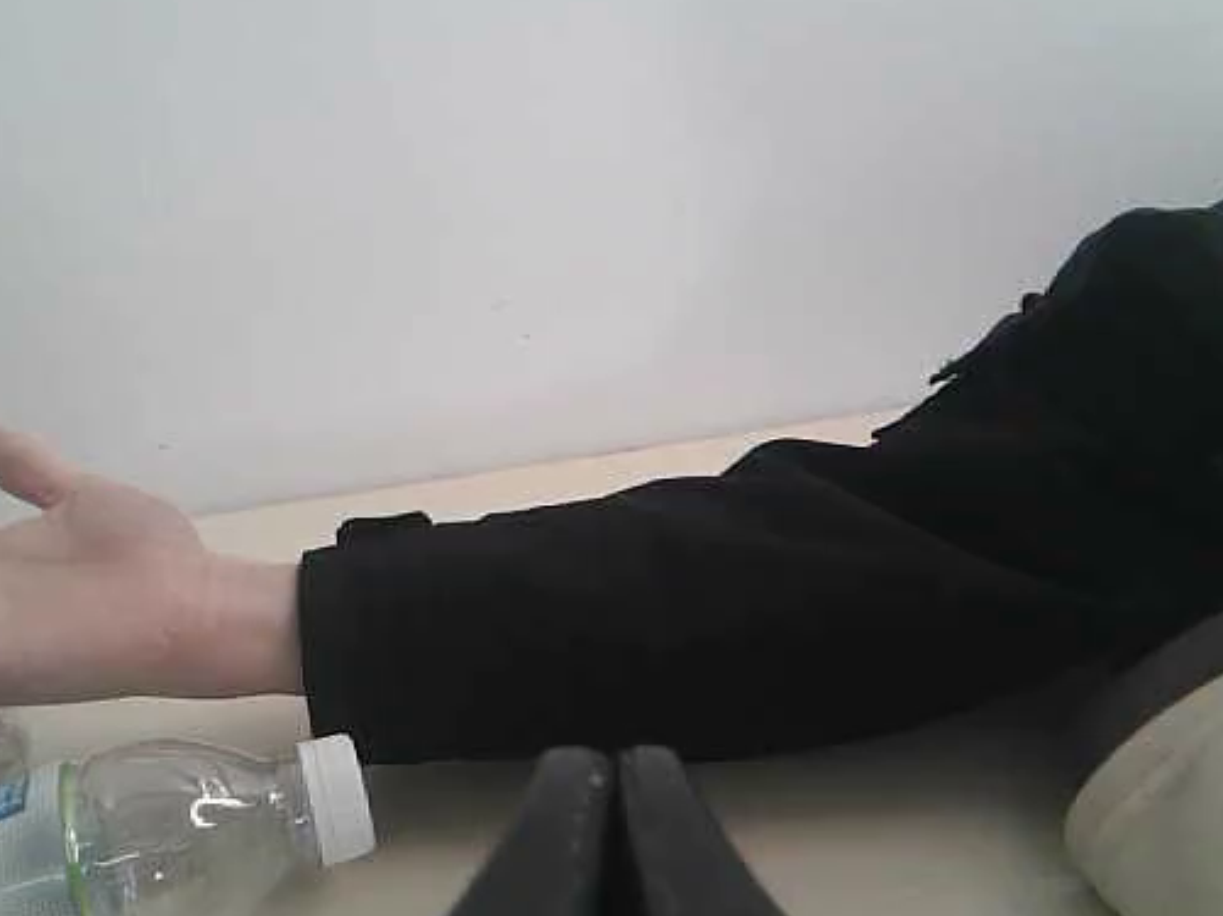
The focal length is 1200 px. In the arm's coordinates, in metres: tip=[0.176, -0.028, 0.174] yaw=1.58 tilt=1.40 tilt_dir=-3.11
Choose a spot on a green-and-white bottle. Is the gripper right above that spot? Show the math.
Green-and-white bottle: at (47, 880)
Going straight down, the gripper lands: below the image
Offset right in the image ≈ -0.172 m
Offset up in the image ≈ 0.158 m
Image right, in the arm's axes = (cos(yaw), sin(yaw)) = (cos(1.58), sin(1.58)) = (-0.009, 1.000)
Image up, in the arm's axes = (-sin(yaw), cos(yaw)) = (-1.000, -0.009)
Move = offset right × image right + offset up × image up = -0.172 × (-0.009, 1.000) + 0.158 × (-1.000, -0.009) = (-0.156, -0.173) m
Goal = tip + move = (0.176, -0.028) + (-0.156, -0.173) = (0.020, -0.201) m
Distance to move = √((-0.156)² + (-0.173)²) = 0.233 m
Lined up (within 0.02 m)? 0.233 ≥ 0.02, so no
